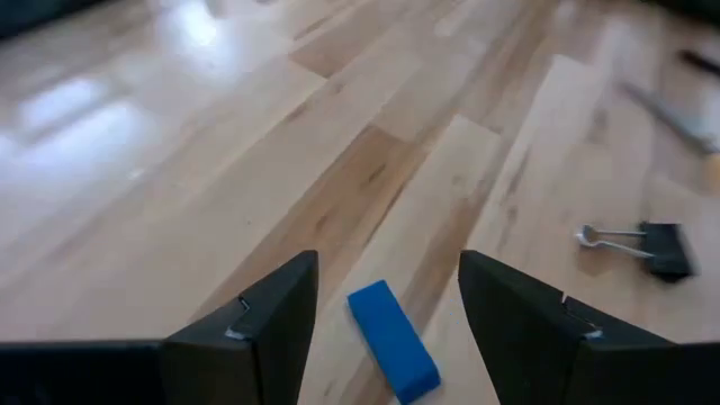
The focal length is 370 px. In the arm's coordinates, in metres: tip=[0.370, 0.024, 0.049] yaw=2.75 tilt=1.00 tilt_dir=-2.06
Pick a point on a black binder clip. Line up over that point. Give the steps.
Black binder clip: pixel (664, 254)
Going straight down, the gripper lands at: (364, 334)
Offset right in the picture ≈ 0.168 m
Offset up in the picture ≈ 0.048 m
Picture right, in the arm's axes = (cos(yaw), sin(yaw)) = (cos(2.75), sin(2.75)) = (-0.924, 0.382)
Picture up, in the arm's axes = (-sin(yaw), cos(yaw)) = (-0.382, -0.924)
Move = offset right × picture right + offset up × picture up = 0.168 × (-0.924, 0.382) + 0.048 × (-0.382, -0.924) = (-0.174, 0.020) m
Goal = tip + move = (0.370, 0.024) + (-0.174, 0.020) = (0.196, 0.044) m
Length of the move = √((-0.174)² + 0.020²) = 0.175 m
Lined up before the move (within 0.02 m)? 0.175 ≥ 0.02, so no
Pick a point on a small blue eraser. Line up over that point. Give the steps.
Small blue eraser: pixel (403, 358)
Going straight down, the gripper lands at: (364, 334)
Offset right in the picture ≈ 0.017 m
Offset up in the picture ≈ -0.009 m
Picture right, in the arm's axes = (cos(yaw), sin(yaw)) = (cos(2.75), sin(2.75)) = (-0.924, 0.382)
Picture up, in the arm's axes = (-sin(yaw), cos(yaw)) = (-0.382, -0.924)
Move = offset right × picture right + offset up × picture up = 0.017 × (-0.924, 0.382) + (-0.009) × (-0.382, -0.924) = (-0.012, 0.015) m
Goal = tip + move = (0.370, 0.024) + (-0.012, 0.015) = (0.358, 0.039) m
Length of the move = √((-0.012)² + 0.015²) = 0.019 m
Lined up before the move (within 0.02 m)? 0.019 < 0.02, so yes
